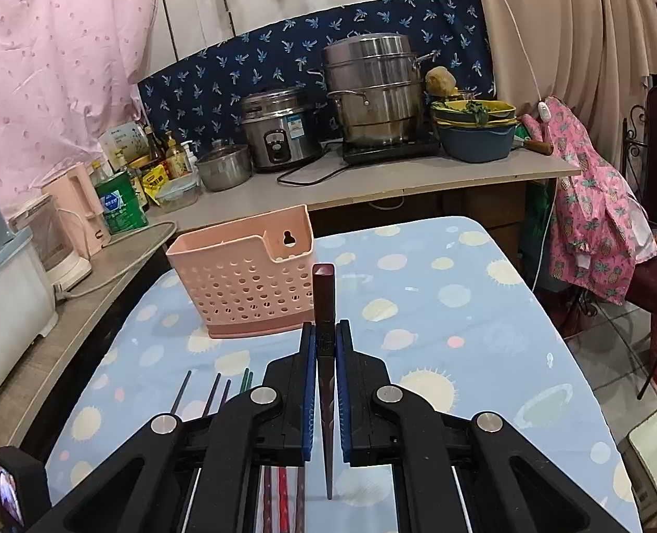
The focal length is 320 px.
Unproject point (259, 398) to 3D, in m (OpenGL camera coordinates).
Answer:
(-0.018, -0.034, -0.077)

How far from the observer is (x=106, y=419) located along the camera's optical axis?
0.34 meters

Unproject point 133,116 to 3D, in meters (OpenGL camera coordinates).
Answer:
(-0.859, 0.650, -1.112)

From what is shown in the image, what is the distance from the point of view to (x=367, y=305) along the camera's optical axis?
0.44 metres

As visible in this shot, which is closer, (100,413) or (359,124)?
(100,413)

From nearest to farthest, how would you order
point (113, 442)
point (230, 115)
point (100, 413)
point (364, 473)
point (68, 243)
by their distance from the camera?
point (364, 473), point (113, 442), point (100, 413), point (68, 243), point (230, 115)

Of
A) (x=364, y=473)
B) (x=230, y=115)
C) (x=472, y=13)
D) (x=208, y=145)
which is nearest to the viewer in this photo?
(x=364, y=473)

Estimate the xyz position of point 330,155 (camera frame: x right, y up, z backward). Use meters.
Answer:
(0.007, 0.384, -1.071)

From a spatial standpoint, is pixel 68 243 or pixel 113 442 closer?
pixel 113 442

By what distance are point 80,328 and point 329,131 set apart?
1.14 m

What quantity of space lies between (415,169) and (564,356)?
0.63 m

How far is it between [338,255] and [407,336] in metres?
0.23

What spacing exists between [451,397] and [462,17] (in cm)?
123.6

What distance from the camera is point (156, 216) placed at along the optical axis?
3.088 ft

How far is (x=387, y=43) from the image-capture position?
693 mm

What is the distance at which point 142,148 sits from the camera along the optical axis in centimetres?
113.9

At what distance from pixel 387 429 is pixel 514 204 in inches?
36.27

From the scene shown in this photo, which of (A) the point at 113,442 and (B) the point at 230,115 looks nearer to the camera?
(A) the point at 113,442

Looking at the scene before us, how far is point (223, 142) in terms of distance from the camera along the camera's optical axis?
963mm

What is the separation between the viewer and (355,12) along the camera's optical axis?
90.6cm

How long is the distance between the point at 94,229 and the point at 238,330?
0.61m

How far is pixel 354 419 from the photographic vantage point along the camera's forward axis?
74 millimetres

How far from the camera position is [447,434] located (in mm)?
70
